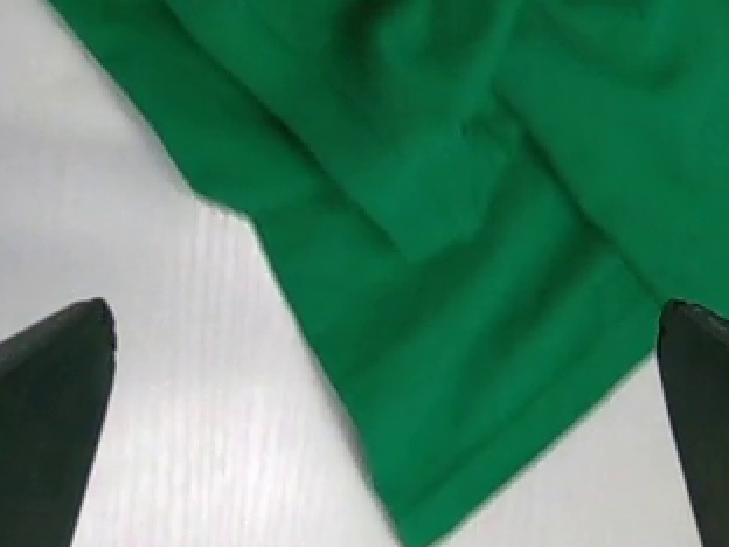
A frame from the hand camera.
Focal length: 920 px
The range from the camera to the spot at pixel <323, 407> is 30.3 cm.
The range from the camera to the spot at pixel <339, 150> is 26.2 cm.
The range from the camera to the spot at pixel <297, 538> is 30.9 cm.
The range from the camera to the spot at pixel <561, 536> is 35.8 cm.
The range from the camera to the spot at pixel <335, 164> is 26.1 cm.
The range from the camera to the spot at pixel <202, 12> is 24.4 cm.
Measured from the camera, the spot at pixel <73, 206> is 25.6 cm away.
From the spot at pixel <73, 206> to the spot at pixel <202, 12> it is 6.5 cm.
